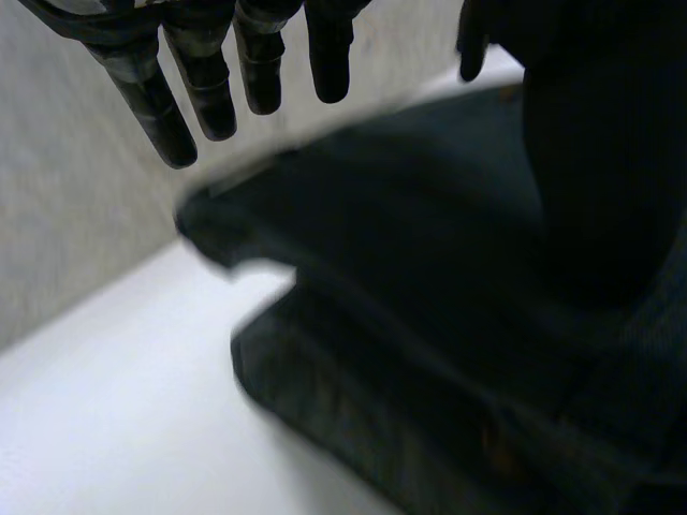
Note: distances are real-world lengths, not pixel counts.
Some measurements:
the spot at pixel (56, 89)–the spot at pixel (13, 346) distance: 31.2 cm
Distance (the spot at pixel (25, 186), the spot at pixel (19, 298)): 13.6 cm
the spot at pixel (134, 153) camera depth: 54.0 cm
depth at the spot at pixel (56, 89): 48.8 cm
